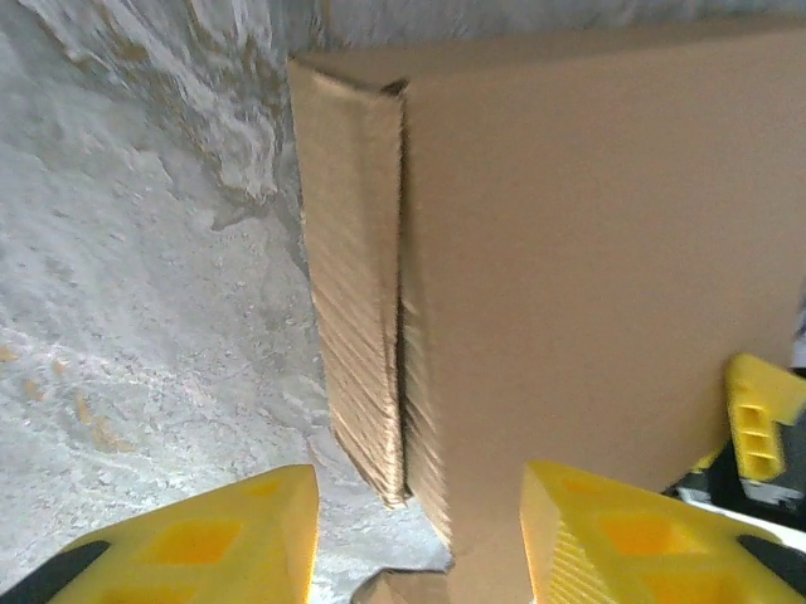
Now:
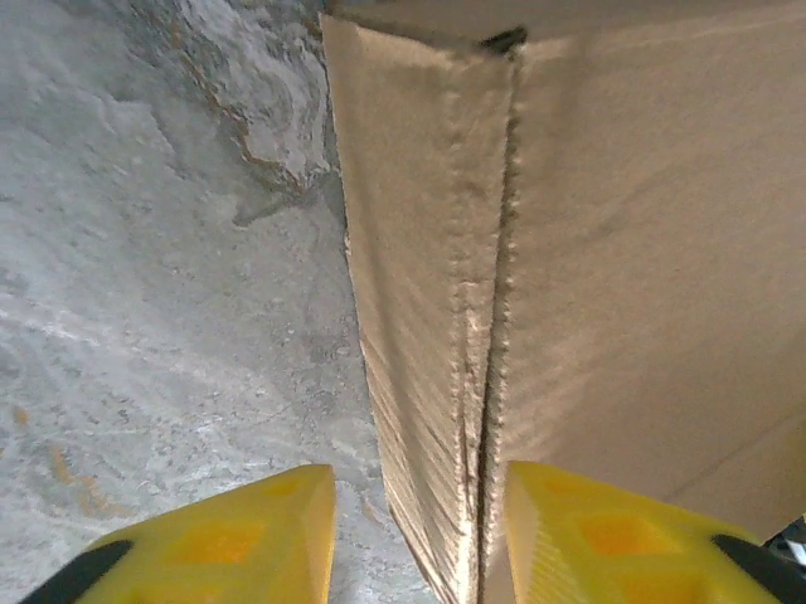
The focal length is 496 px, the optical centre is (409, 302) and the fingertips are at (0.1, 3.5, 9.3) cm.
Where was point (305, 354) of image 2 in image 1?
[262, 323]
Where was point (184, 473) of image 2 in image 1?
[171, 417]
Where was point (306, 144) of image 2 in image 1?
[261, 174]
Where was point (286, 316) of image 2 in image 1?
[247, 295]
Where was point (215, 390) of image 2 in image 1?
[196, 351]
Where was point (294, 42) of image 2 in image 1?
[252, 110]
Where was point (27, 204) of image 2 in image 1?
[76, 218]
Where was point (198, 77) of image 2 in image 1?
[190, 134]
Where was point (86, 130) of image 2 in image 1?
[117, 170]
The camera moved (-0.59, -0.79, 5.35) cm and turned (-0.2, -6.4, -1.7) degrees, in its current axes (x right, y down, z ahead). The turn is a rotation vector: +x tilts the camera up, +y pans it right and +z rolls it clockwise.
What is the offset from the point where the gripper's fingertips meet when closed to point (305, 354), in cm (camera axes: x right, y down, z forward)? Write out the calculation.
Match in image 1: (262, 323)
Lens distortion: small
Without the rotation = (262, 323) rotated by (0.2, 6.4, 1.7) degrees = (320, 317)
Shift in y = 317 - 354 = -37 px
Pixels from centre = 317 - 302 = 15 px
Depth = (focal length * move down - pixels from centre * move ahead) / shift = (496 * (-0.79) - 15 * 5.35) / (-37) = (-391.84 - 80.25) / (-37) = -472.09 / (-37) = 12.8 cm
Right of the camera = (x - centre x) * depth / focal length = (305 - 409) * 12.8 / 496 = -2.7 cm
Down from the camera = (y - centre y) * depth / focal length = (354 - 302) * 12.8 / 496 = 1.3 cm
Offset = (right, down, depth) - fingertips = (-2.7, 1.3, 12.8) - (0.1, 3.5, 9.3) = (-2.8, -2.2, 3.5) cm
Is that point where the fingertips would close? no
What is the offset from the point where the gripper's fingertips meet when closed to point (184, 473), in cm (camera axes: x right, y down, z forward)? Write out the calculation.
Match in image 1: (171, 417)
Lens distortion: small
Without the rotation = (171, 417) rotated by (0.2, 6.4, 1.7) degrees = (233, 404)
Shift in y = 404 - 473 = -69 px
Pixels from centre = 404 - 302 = 102 px
Depth = (focal length * move down - pixels from centre * move ahead) / shift = (496 * (-0.79) - 102 * 5.35) / (-69) = (-391.84 - 545.7) / (-69) = -937.54 / (-69) = 13.6 cm
Right of the camera = (x - centre x) * depth / focal length = (184 - 409) * 13.6 / 496 = -6.2 cm
Down from the camera = (y - centre y) * depth / focal length = (473 - 302) * 13.6 / 496 = 4.7 cm
Offset = (right, down, depth) - fingertips = (-6.2, 4.7, 13.6) - (0.1, 3.5, 9.3) = (-6.3, 1.2, 4.3) cm
Is that point where the fingertips would close? no
